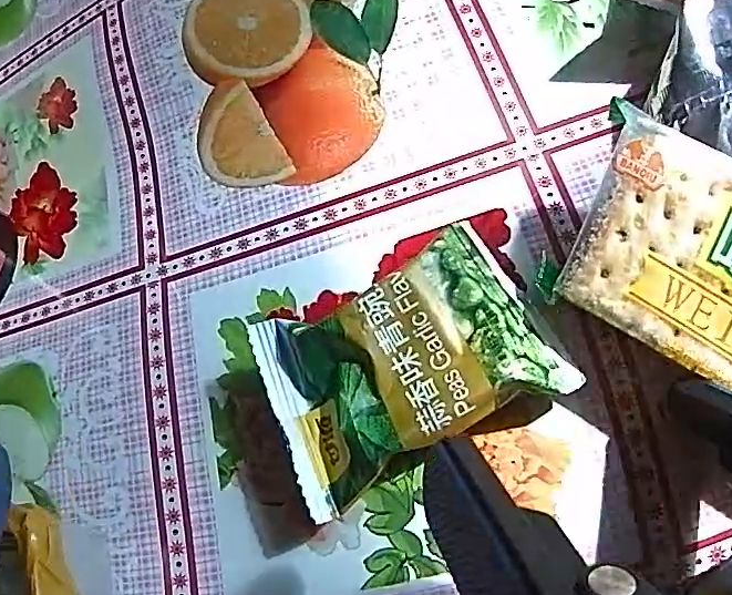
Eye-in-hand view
Question: How much distance separates the camera from point (x=517, y=510)?
Answer: 97 millimetres.

Question: What's the camera's distance to point (x=109, y=260)?
Answer: 219 millimetres.

Question: Looking at this photo, what's the depth of point (x=203, y=184)?
Answer: 220 millimetres.

Question: Assess if point (x=55, y=320) is at a larger distance from the camera than point (x=681, y=368). Write 1 for yes and 0 for no.
Answer: 1

Question: distance from point (x=89, y=578) to point (x=109, y=260)?
Answer: 106 millimetres.

Question: is the camera less than 100 millimetres away from point (x=636, y=32)
Write 1 for yes and 0 for no.
Answer: 0

